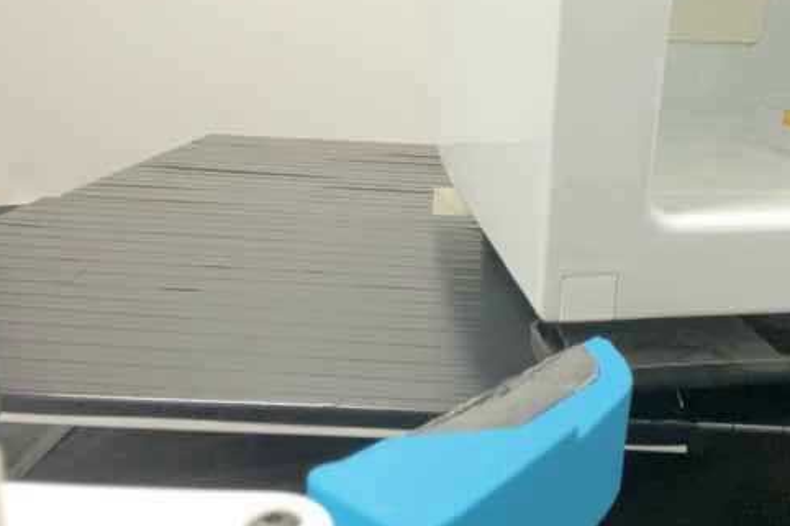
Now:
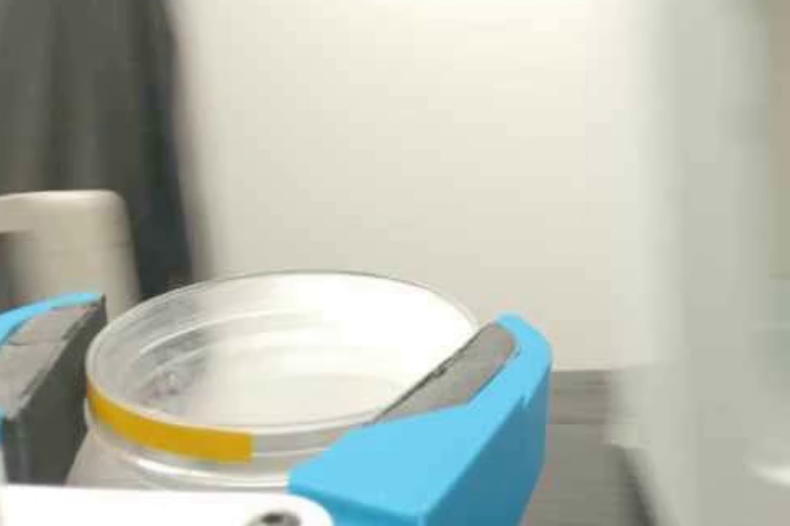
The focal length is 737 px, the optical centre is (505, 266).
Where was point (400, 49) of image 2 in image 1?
out of view
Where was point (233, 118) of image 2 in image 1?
out of view
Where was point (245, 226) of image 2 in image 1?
out of view
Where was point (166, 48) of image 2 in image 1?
out of view
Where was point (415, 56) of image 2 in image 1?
out of view
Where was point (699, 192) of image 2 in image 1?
out of view
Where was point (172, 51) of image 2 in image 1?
out of view
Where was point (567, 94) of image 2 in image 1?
out of view
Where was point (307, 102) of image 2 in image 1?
out of view
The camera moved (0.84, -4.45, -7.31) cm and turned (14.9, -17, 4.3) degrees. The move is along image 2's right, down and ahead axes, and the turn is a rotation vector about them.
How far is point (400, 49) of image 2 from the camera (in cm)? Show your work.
Match in image 1: out of view, so can't triangulate
Depth ≈ 111.7 cm
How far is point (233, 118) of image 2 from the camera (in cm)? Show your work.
Match in image 1: out of view, so can't triangulate
Depth ≈ 120.2 cm
